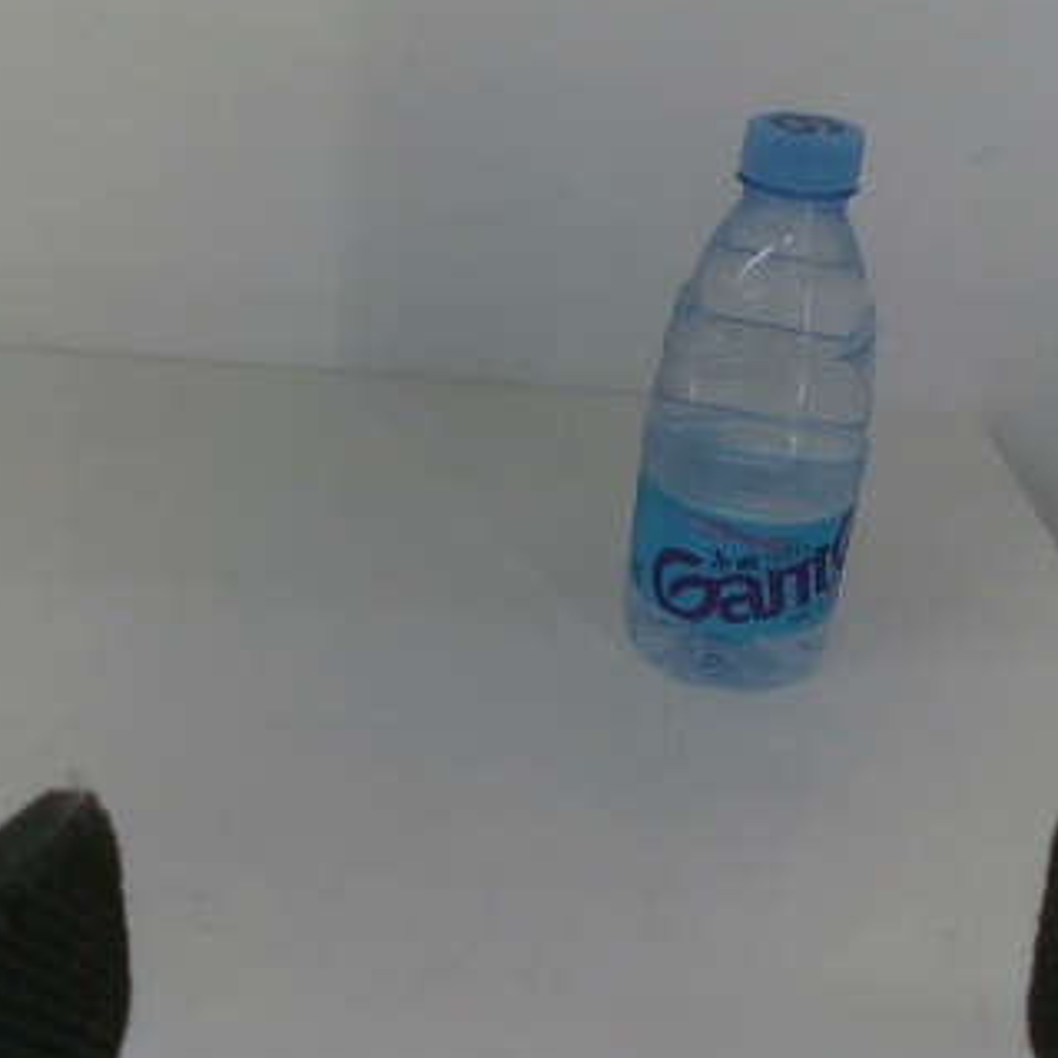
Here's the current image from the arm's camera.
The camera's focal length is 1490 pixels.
Input: In the real world, how wide is the bottle at (757, 416) (cm)? Leave out the unit.
Output: 5.9
Input: What is the maximum extent of the bottle at (757, 416) (cm)? Leave out the unit.
Output: 16.1
Input: If I'm looking through this camera, how far away is the bottle at (757, 416) (cm)? Leave out the unit.
Output: 40.7
